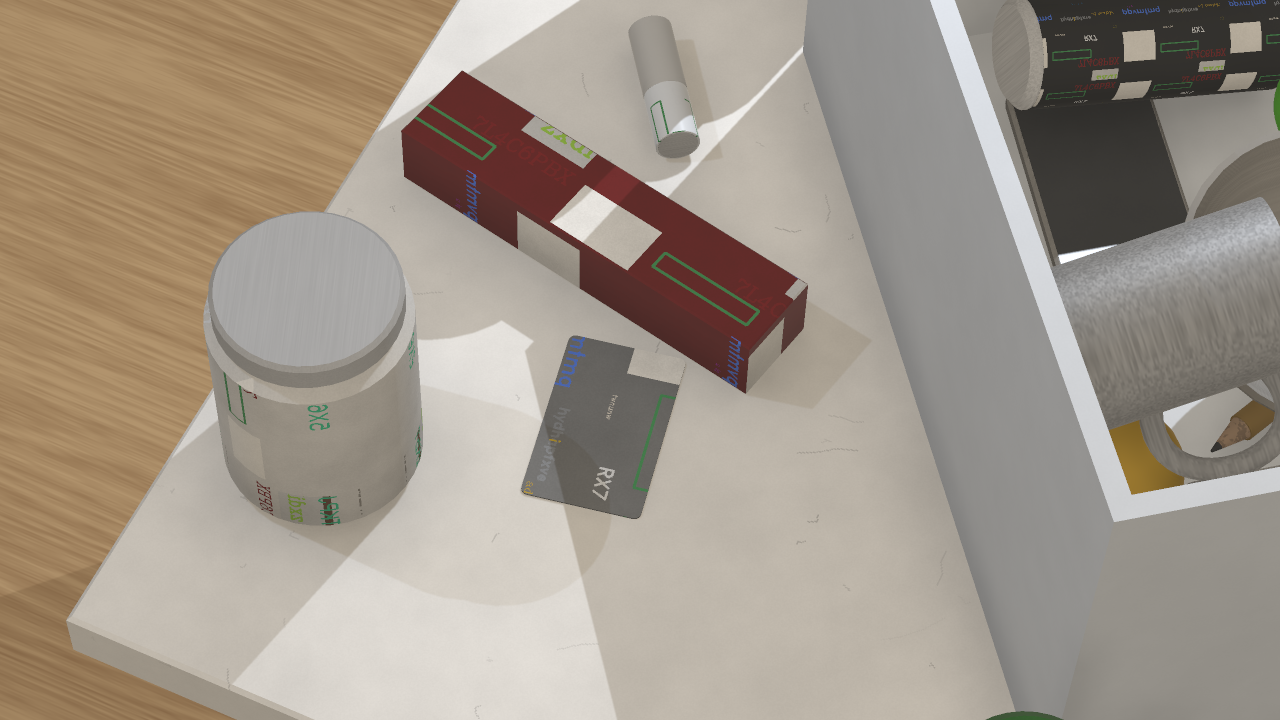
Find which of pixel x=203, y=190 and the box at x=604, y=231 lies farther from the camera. pixel x=203, y=190
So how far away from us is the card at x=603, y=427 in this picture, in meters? 1.49
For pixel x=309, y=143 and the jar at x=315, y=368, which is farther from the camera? pixel x=309, y=143
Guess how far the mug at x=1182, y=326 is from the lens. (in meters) 1.36
